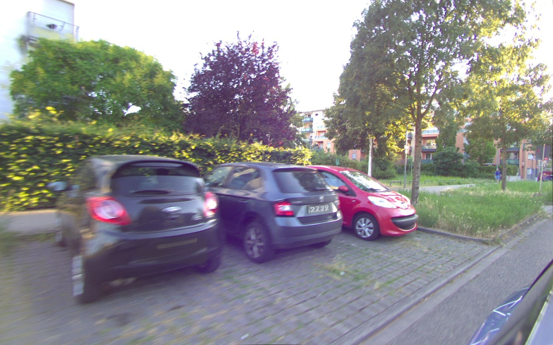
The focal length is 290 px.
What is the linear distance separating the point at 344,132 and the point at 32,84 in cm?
1983

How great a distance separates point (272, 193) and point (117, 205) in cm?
202

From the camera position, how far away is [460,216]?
6587 mm

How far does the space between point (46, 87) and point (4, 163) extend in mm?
4241

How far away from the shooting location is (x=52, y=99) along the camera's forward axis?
12.3 metres

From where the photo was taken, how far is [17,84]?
9652mm

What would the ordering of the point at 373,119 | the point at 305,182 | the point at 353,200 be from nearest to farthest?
the point at 305,182, the point at 353,200, the point at 373,119

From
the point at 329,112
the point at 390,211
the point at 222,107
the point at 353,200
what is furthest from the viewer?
the point at 329,112

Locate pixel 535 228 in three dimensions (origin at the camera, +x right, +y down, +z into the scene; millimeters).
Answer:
(7031, 1541, 7661)

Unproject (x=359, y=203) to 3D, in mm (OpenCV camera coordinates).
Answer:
(1815, 694, 5999)

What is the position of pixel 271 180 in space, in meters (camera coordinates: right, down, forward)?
(-0.02, 0.17, 4.35)

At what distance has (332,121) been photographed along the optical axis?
2249cm

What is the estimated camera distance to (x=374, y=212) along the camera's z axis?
5749 millimetres

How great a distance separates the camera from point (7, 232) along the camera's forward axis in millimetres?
4686

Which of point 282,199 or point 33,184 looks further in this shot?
point 33,184

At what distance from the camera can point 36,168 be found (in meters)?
6.89

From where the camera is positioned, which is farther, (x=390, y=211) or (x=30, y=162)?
(x=30, y=162)

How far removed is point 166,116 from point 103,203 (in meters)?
10.4

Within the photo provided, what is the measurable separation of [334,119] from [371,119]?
1389 centimetres

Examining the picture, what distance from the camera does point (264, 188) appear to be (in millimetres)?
4376

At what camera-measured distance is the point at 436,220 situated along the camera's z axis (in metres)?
6.87

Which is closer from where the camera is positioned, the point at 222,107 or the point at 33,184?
the point at 33,184

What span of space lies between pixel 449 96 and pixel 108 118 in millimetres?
11197
